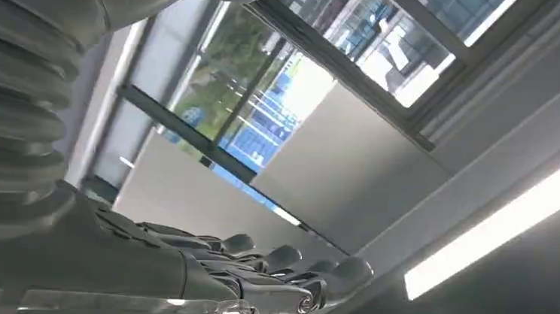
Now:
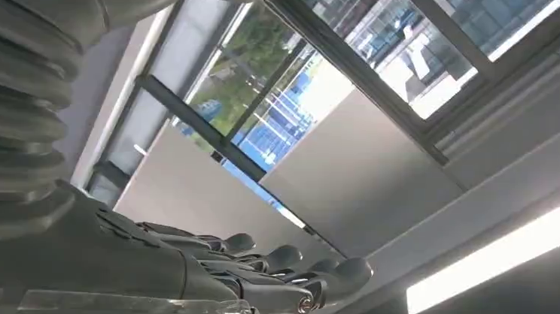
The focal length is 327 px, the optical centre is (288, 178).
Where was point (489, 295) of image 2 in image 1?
[485, 274]
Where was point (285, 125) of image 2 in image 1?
[270, 127]
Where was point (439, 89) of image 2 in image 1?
[419, 79]
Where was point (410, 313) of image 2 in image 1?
[410, 298]
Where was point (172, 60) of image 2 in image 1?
[152, 69]
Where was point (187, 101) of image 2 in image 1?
[170, 108]
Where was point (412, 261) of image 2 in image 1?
[407, 248]
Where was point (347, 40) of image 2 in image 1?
[325, 36]
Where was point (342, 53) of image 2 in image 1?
[322, 49]
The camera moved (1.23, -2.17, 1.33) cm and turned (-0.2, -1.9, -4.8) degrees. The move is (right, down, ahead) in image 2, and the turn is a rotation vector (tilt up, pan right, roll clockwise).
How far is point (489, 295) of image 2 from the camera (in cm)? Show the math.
Match in image 1: (485, 274)
Lens distortion: small
With the camera's turn undone = (485, 274) rotated by (0.2, 1.9, 4.8) degrees = (491, 292)
Shift in y = 292 - 295 = -3 px, too small to triangulate
Depth ≈ 230.5 cm
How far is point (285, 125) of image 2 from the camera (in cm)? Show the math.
Match in image 1: (270, 127)
Lens distortion: small
With the camera's turn undone = (270, 127) rotated by (0.2, 1.9, 4.8) degrees = (285, 125)
Shift in x = 285 - 285 = 0 px, too small to triangulate
Depth ≈ 296.5 cm
